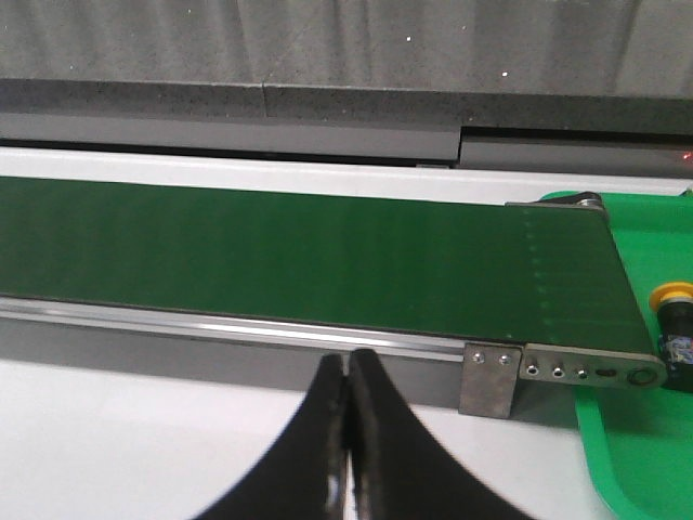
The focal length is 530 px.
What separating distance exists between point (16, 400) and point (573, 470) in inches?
14.92

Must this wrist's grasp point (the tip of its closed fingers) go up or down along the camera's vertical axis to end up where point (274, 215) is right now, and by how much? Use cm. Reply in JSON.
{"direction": "up", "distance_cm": 5.8}

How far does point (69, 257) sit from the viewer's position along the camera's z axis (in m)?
0.401

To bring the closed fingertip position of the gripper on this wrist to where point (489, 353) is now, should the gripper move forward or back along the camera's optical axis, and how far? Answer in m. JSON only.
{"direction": "forward", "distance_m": 0.208}

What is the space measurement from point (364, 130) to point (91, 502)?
440mm

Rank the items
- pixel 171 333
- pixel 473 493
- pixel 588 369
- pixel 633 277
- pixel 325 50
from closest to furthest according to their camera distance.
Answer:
pixel 473 493
pixel 588 369
pixel 171 333
pixel 633 277
pixel 325 50

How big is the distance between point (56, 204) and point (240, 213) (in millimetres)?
162

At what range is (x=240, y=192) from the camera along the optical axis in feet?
1.514

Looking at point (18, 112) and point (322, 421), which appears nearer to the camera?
point (322, 421)

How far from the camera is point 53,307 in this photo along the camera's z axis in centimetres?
36.5

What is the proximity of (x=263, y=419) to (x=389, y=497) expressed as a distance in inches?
12.59

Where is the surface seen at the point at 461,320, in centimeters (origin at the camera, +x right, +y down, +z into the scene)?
(7.5, 4.6, 33.6)

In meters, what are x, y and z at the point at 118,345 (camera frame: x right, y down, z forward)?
(-0.177, 0.077, 0.423)

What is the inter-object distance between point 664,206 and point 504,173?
165mm

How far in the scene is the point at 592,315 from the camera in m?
0.335

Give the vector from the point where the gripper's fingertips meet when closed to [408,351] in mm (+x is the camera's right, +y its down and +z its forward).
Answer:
(39, 34, 223)

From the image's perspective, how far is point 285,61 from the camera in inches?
24.93

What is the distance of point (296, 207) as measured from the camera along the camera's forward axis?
1.447 feet

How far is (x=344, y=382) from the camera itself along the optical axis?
0.318 ft

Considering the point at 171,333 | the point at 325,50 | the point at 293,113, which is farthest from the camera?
the point at 325,50

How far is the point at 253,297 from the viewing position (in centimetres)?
35.9

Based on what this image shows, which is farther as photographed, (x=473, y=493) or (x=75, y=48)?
(x=75, y=48)

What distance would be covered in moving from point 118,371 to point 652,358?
1.176 feet

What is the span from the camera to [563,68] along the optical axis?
1.908ft

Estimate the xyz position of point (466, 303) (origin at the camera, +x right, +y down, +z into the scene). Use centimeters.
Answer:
(8.0, 3.7, 34.7)

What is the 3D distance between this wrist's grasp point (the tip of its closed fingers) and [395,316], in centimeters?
22.6

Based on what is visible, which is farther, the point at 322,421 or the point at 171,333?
the point at 171,333
